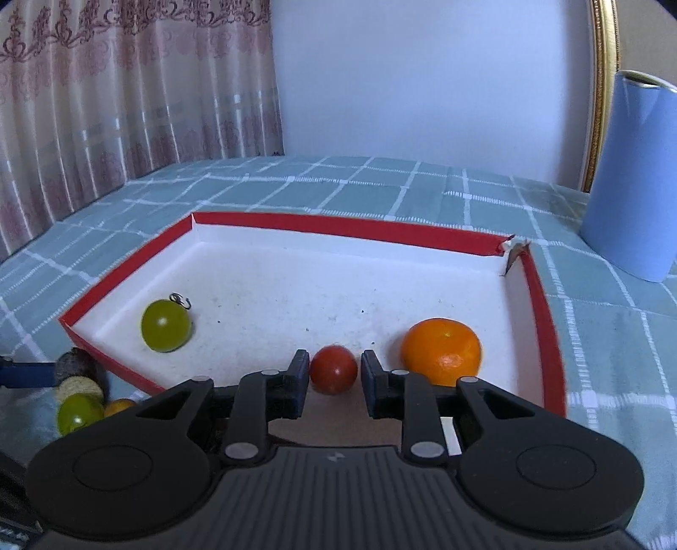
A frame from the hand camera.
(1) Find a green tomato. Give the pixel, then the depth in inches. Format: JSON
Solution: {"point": [166, 325], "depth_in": 7}
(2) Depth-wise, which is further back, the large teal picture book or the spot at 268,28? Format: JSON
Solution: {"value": null}
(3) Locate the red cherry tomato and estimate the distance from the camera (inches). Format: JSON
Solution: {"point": [333, 369], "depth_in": 5}
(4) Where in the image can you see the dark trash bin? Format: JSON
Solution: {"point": null}
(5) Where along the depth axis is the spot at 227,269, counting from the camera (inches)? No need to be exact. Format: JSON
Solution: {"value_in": 10}
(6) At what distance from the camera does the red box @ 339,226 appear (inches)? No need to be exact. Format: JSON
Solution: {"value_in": 10}
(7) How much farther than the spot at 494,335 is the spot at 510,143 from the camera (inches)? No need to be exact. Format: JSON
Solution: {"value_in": 23}
